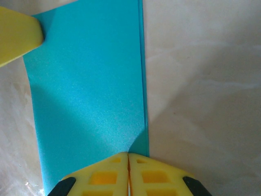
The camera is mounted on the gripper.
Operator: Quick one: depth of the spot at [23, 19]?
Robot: 0.087 metres.
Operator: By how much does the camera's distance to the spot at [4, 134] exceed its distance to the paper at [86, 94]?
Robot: 0.088 metres.
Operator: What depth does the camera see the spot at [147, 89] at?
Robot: 0.074 metres.
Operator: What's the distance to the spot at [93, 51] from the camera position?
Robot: 0.083 metres.
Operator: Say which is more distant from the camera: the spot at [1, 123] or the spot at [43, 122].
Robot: The spot at [1, 123].
